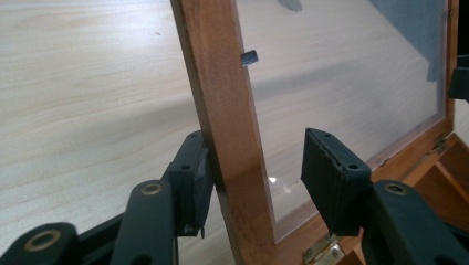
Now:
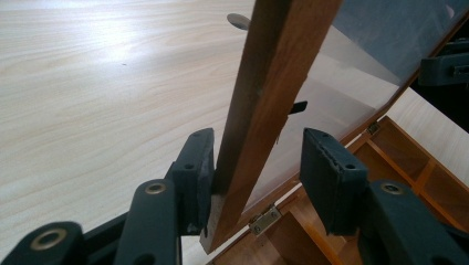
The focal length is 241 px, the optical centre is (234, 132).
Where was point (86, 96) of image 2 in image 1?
[112, 66]
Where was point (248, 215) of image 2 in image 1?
[307, 250]
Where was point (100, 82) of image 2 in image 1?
[129, 51]
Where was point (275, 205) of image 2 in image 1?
[337, 240]
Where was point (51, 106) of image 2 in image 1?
[71, 73]
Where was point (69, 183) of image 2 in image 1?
[84, 172]
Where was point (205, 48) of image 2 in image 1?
[248, 26]
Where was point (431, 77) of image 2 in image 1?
moved
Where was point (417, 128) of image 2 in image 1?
out of view
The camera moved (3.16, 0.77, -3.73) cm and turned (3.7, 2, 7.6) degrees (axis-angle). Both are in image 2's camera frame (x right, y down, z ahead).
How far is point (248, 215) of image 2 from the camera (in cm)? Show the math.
In image 1: (307, 250)
Lens distortion: small
Without the rotation = (307, 250) rotated by (-3.7, -2, -7.6) degrees = (316, 258)
Shift in x = 316 - 248 = 68 px
Pixels from centre = 316 - 234 = 82 px
Depth = (focal length * move right - pixels from centre * move ahead) / shift = (241 * 3.16 - 82 * (-3.73)) / 68 = (761.56 - (-305.86)) / 68 = 1067.42 / 68 = 15.7 cm
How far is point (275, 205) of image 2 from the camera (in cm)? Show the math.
In image 1: (337, 240)
Lens distortion: small
Without the rotation = (337, 240) rotated by (-3.7, -2, -7.6) degrees = (345, 243)
Shift in x = 345 - 275 = 70 px
Pixels from centre = 345 - 234 = 111 px
Depth = (focal length * move right - pixels from centre * move ahead) / shift = (241 * 3.16 - 111 * (-3.73)) / 70 = (761.56 - (-414.03)) / 70 = 1175.59 / 70 = 16.8 cm
